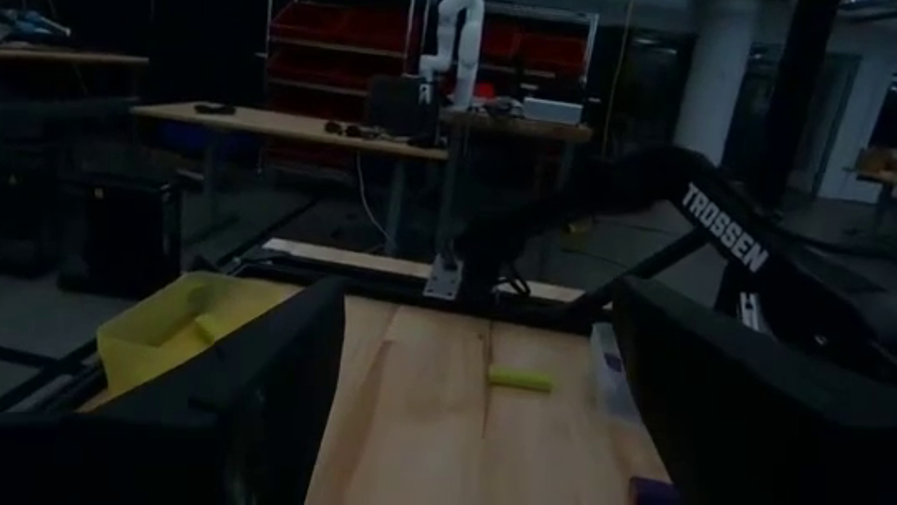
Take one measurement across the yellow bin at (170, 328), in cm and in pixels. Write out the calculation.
Real size: about 19.5 cm
Edge pixels: (103, 368), (249, 279)
Apparent size = sqrt((249 - 103)^2 + (368 - 279)^2) = 171 px
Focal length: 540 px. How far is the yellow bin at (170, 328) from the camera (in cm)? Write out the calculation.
Distance = focal length * real size / apparent size = 540 * 19.5 / 171 = 61.6 cm
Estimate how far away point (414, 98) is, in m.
2.959
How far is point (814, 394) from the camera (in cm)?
6.1
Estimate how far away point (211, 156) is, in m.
3.278
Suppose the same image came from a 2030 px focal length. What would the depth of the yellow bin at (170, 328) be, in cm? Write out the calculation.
Distance = focal length * real size / apparent size = 2030 * 19.5 / 171 = 231.5 cm
